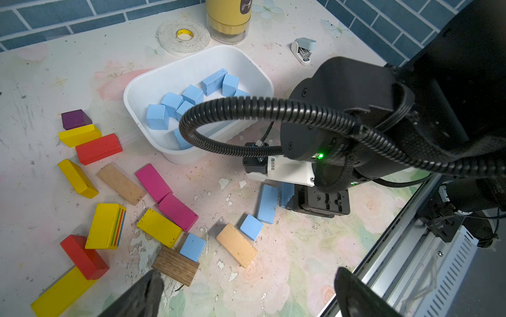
Prompt: To carry the flat brick @ (267, 203) over to the dark wooden block @ (175, 265), should the arm head toward the right side of the frame?
Response: no

Prompt: If someone accidentally deleted half the image and the dark wooden block @ (175, 265) vanished, which half went, left or right?
Response: left

